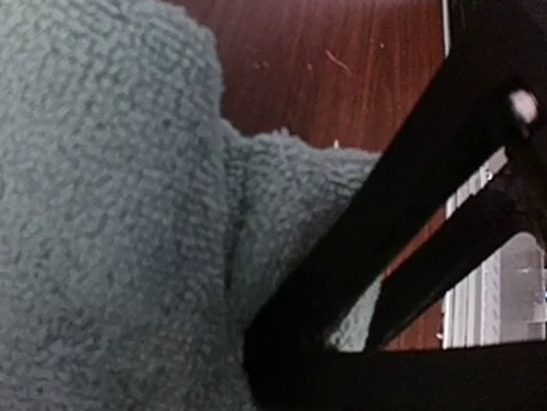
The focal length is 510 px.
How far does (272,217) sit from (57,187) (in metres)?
0.038

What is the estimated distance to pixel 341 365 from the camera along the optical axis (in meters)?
0.080

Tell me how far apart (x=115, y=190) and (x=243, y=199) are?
2.7cm

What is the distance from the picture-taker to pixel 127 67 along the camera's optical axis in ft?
0.240

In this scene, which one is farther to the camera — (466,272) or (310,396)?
(466,272)

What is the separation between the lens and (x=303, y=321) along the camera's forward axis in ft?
0.285

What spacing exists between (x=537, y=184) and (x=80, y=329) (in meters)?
0.068

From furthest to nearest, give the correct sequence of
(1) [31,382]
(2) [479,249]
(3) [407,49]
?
(3) [407,49]
(2) [479,249]
(1) [31,382]

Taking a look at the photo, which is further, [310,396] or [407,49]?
[407,49]

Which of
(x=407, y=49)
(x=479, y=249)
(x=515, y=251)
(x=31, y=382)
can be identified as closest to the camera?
(x=31, y=382)

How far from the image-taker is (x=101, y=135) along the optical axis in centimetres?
7.1

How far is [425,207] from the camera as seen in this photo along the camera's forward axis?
0.081 metres

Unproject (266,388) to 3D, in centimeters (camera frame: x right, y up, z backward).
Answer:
(-0.1, -3.3, -8.9)

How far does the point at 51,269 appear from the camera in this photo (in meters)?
0.065

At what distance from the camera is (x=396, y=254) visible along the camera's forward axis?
85 mm

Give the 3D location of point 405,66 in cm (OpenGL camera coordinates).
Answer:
(6.3, 6.7, -23.4)

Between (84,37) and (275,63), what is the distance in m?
0.074

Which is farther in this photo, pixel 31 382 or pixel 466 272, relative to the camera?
pixel 466 272

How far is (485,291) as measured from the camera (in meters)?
0.303

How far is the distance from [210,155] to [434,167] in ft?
0.124

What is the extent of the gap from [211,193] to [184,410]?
0.037 metres

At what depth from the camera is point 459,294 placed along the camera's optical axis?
0.262 meters

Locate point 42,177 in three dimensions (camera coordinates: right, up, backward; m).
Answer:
(-0.031, 0.004, -0.064)
